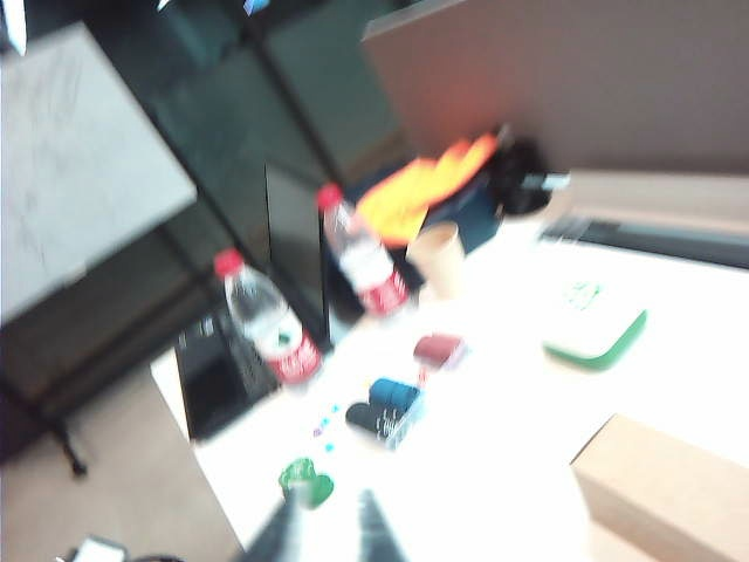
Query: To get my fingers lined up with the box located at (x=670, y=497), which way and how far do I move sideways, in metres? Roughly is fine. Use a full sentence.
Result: The side offset from the fingertips to the box located at (x=670, y=497) works out to 0.19 metres right.
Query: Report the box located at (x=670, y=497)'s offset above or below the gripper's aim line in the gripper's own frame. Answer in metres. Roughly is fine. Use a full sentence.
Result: The TCP, moving up or down in gripper coordinates to center on the box located at (x=670, y=497), needs to go 0.22 metres down.
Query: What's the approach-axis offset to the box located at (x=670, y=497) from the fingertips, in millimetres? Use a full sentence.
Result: Depth-wise, along the approach, the box located at (x=670, y=497) lies in front of the fingers by 164 millimetres.
